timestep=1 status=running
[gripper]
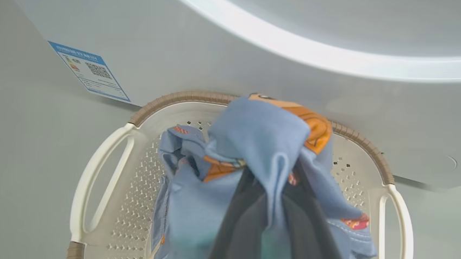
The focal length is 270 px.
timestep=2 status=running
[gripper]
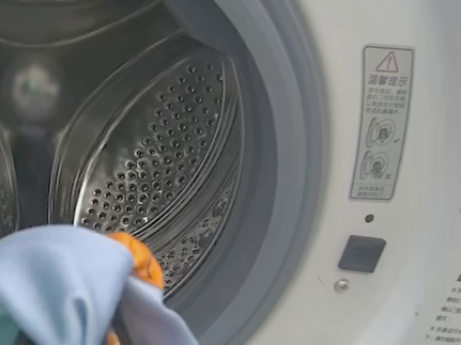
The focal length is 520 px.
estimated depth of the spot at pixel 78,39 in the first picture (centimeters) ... 29
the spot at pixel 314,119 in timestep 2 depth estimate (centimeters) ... 26
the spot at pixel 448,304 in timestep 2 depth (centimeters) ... 31
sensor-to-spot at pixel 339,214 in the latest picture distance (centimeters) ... 29
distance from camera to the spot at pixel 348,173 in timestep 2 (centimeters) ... 28
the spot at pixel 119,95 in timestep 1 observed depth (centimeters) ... 39
